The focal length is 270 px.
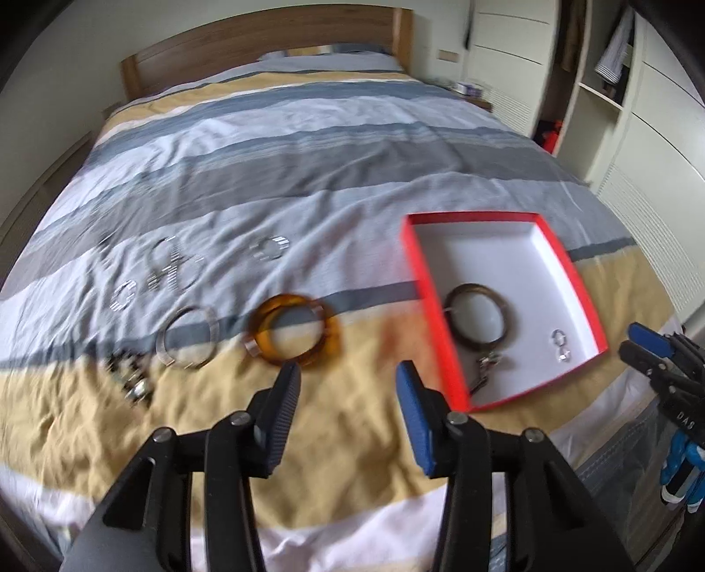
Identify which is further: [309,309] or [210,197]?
[210,197]

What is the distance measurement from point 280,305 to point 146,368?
0.523 feet

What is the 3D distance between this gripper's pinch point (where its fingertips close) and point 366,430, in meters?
0.092

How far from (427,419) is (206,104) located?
127.5 cm

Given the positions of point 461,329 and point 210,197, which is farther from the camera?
point 210,197

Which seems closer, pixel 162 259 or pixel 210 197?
pixel 162 259

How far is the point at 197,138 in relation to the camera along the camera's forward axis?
0.539m

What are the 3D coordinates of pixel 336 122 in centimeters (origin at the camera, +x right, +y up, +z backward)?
(-2.9, 40.4, -53.5)

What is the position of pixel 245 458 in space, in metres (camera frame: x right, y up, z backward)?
(-0.030, -0.047, -0.064)

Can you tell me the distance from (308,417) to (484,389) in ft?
0.511

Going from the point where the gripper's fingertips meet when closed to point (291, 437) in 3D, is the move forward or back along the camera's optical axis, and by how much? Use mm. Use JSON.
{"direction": "forward", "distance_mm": 50}

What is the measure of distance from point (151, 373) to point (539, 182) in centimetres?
68.3

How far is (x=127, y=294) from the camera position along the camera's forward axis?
0.255 meters

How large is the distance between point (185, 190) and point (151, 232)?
106mm

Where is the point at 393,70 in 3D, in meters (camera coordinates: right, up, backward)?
(0.233, 1.199, -1.049)

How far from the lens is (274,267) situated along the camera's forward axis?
0.930 feet

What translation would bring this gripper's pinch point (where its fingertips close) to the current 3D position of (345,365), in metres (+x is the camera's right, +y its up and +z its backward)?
(-0.003, -0.024, -0.094)

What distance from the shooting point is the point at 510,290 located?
0.272 m

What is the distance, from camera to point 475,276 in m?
0.280

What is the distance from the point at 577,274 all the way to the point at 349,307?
0.907 ft

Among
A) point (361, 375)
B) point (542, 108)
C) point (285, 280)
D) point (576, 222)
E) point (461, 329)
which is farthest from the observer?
point (542, 108)

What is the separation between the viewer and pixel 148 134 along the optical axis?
2.217 ft

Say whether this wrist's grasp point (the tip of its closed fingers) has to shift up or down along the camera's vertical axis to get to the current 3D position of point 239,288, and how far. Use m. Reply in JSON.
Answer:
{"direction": "up", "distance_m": 0.043}

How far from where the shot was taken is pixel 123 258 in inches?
11.32

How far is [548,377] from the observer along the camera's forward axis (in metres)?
0.217

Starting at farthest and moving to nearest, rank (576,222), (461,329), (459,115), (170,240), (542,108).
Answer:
(542,108), (459,115), (576,222), (170,240), (461,329)

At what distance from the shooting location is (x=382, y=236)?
1.025 feet
